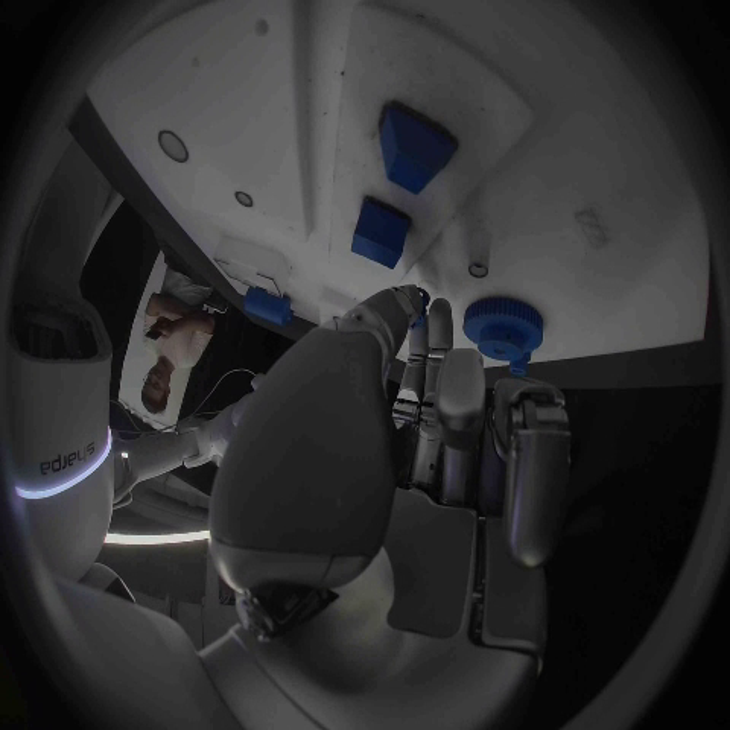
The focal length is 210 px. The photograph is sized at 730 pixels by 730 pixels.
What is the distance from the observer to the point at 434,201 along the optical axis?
0.071 metres

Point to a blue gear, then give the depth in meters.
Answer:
[504, 323], 0.124 meters

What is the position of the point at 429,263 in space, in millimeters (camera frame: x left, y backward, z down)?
(-38, -121, -51)

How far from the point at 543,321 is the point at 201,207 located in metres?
0.257

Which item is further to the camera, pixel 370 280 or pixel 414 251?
pixel 370 280

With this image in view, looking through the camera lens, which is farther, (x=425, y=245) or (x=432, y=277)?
(x=432, y=277)

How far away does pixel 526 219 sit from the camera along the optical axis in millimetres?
64

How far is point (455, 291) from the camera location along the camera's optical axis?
0.136 meters

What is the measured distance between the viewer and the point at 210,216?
12.8 cm

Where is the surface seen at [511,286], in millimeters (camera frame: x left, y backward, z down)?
(-87, -105, -39)

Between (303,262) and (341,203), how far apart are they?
0.096 metres

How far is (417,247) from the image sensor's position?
10.0 centimetres

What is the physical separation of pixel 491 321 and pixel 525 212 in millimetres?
76

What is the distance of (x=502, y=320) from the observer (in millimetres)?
122

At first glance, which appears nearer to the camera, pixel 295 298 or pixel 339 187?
pixel 339 187

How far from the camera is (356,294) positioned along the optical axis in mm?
198

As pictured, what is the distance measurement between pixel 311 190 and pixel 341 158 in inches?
1.42

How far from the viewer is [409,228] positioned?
0.091 metres
